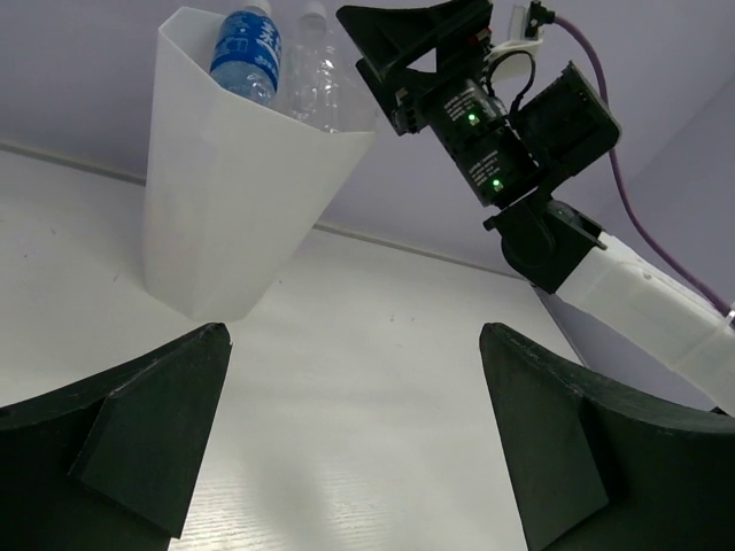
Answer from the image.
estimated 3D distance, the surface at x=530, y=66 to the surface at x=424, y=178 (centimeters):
45
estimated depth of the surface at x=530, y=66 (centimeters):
38
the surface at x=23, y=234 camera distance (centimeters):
50
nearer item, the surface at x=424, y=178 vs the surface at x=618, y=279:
surface at x=618, y=279
